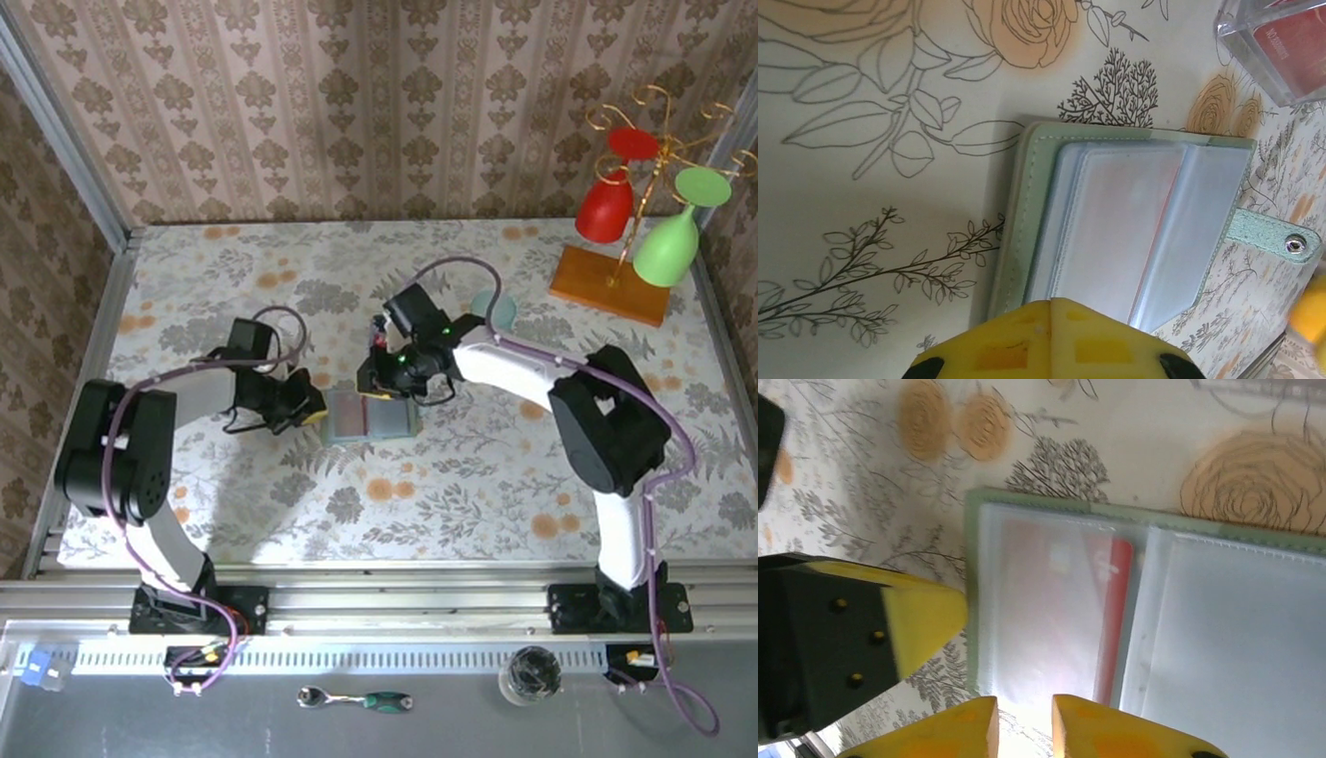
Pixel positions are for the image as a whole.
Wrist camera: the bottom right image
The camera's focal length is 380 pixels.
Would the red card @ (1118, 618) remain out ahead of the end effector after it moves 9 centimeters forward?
no
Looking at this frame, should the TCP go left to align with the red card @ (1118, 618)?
no
